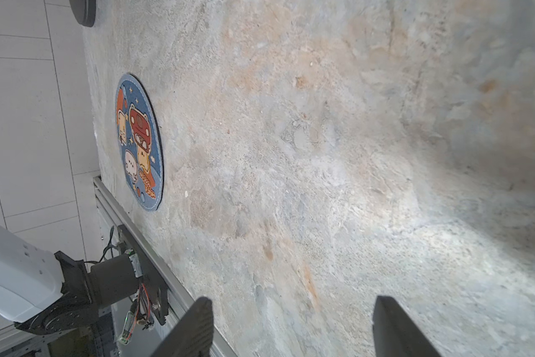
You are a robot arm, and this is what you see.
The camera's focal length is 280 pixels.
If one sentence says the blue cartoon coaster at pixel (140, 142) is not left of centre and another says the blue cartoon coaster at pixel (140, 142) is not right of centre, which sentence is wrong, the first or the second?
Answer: the first
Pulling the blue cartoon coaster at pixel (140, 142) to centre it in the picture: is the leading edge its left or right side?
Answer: right
